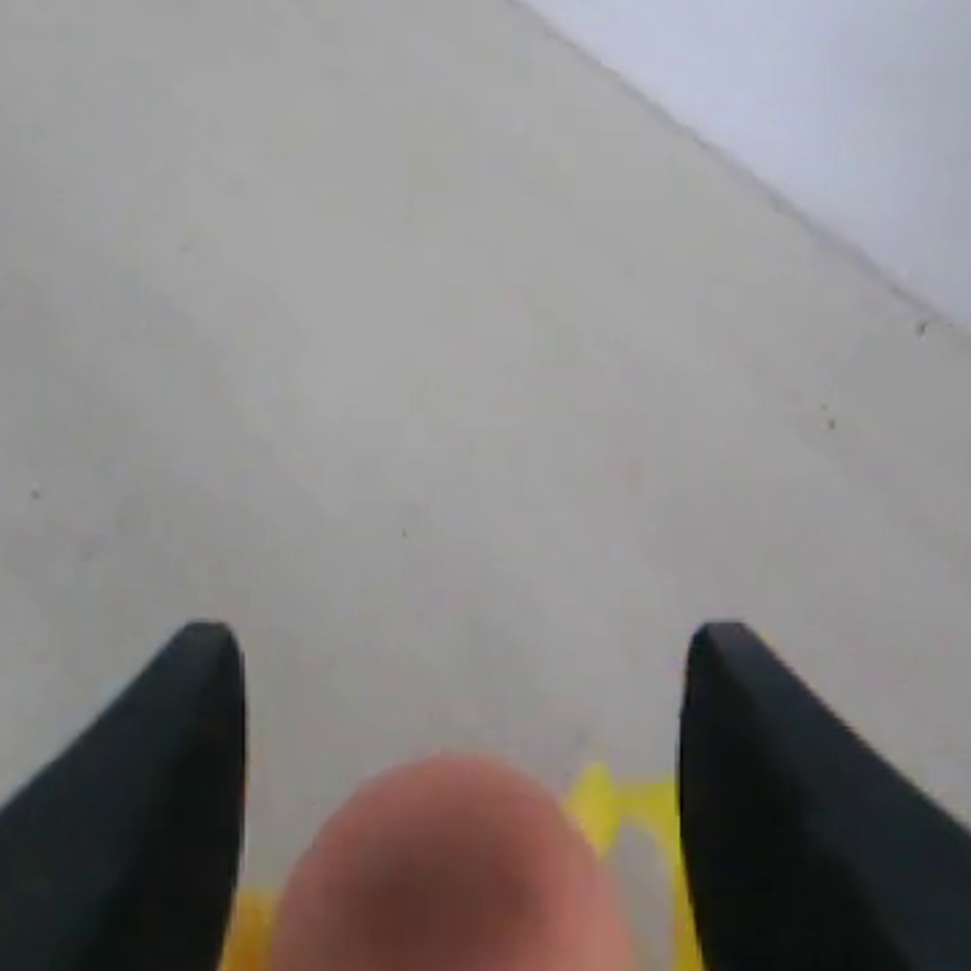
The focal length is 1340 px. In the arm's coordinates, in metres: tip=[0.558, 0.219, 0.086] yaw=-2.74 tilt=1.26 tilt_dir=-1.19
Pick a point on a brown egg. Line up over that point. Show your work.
Brown egg: at (450, 931)
Where the gripper would land: (455, 863)
Gap right in the image ≈ -0.001 m
Gap up in the image ≈ -0.006 m
Image right, in the arm's axes = (cos(yaw), sin(yaw)) = (cos(-2.74), sin(-2.74)) = (-0.920, -0.391)
Image up, in the arm's axes = (-sin(yaw), cos(yaw)) = (0.391, -0.920)
Move = gap right × image right + gap up × image up = -0.001 × (-0.920, -0.391) + (-0.006) × (0.391, -0.920) = (-0.001, 0.006) m
Target = tip + move = (0.558, 0.219) + (-0.001, 0.006) = (0.557, 0.225) m
Length of the move = √((-0.001)² + 0.006²) = 0.006 m
Already lined up (within 0.02 m)? 0.006 < 0.02, so yes
